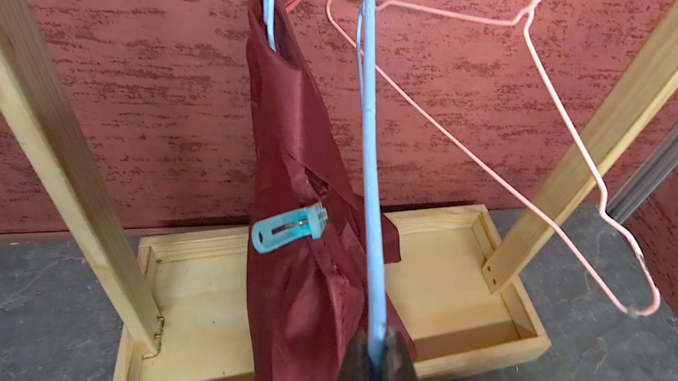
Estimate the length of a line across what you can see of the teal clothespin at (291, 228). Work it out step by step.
Physical size ≈ 3.7 cm
Edges: (251, 240), (327, 218)
Apparent size = √((327 - 251)² + (240 - 218)²) = 79 px
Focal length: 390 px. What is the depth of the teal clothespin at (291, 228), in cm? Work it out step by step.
Distance = focal length · physical size / apparent size = 390 · 3.7 / 79 = 18.3 cm
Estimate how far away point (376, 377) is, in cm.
8.4
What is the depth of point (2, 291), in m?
0.530
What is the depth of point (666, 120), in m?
0.702
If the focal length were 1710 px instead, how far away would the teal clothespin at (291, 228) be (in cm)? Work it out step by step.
Distance = focal length · physical size / apparent size = 1710 · 3.7 / 79 = 80.1 cm
